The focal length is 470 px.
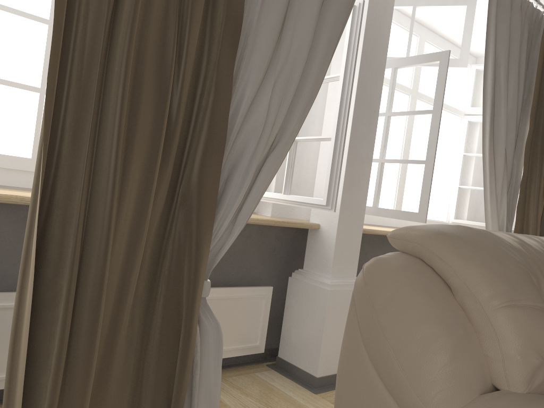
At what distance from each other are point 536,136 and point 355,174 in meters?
1.15

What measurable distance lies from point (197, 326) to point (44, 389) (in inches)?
18.0

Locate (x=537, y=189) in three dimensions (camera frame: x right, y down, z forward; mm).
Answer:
(1503, -83, 2663)

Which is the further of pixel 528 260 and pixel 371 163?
pixel 371 163

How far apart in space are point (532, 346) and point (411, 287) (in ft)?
0.97

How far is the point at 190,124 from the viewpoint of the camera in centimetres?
141

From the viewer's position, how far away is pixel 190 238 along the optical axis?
1352mm

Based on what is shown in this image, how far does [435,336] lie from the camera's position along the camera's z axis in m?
1.12

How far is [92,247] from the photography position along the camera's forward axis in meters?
1.15

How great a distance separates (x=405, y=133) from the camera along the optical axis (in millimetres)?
3442

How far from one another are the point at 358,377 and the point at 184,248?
60 centimetres

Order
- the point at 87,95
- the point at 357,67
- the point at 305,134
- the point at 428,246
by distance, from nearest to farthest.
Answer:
1. the point at 87,95
2. the point at 428,246
3. the point at 357,67
4. the point at 305,134

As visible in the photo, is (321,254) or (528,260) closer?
(528,260)

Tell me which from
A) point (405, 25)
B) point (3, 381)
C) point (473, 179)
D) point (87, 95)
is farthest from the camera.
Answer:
point (473, 179)

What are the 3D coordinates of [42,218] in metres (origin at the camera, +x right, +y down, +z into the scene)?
(-0.56, 0.04, 1.14)

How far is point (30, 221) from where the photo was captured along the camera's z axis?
1112 mm

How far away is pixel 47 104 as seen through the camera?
1074 millimetres

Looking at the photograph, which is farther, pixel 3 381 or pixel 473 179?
pixel 473 179

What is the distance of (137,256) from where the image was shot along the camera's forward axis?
49.5 inches

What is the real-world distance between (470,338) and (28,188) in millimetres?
1687

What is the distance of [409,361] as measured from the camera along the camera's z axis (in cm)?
112

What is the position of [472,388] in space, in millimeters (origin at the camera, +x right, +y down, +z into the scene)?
(457, 419, 1073)

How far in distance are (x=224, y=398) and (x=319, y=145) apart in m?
1.45
